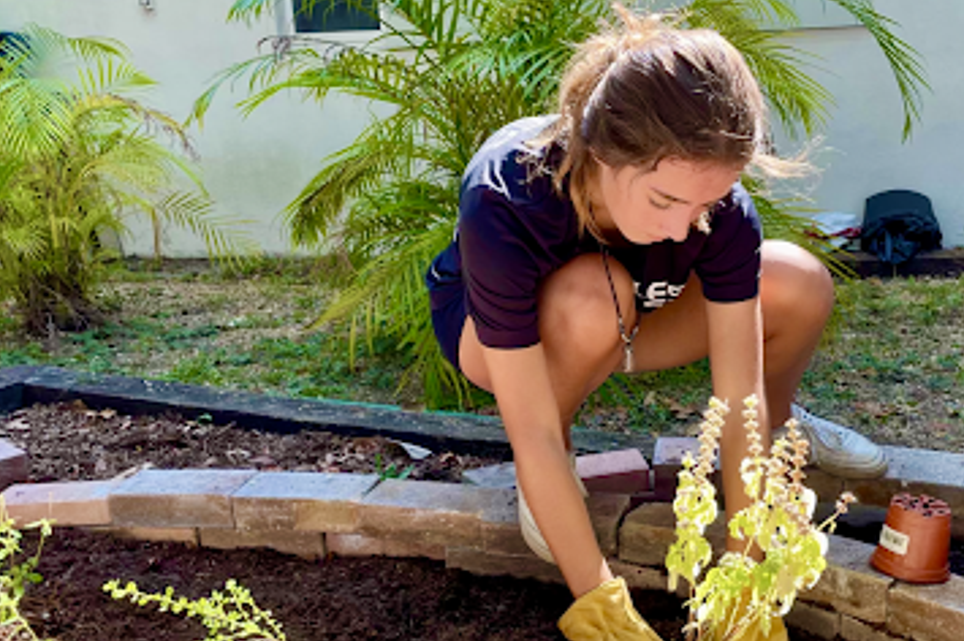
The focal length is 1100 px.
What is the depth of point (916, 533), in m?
1.961
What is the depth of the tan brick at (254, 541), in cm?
245.5
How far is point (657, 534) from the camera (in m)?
2.275
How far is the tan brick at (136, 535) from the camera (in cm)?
249.0
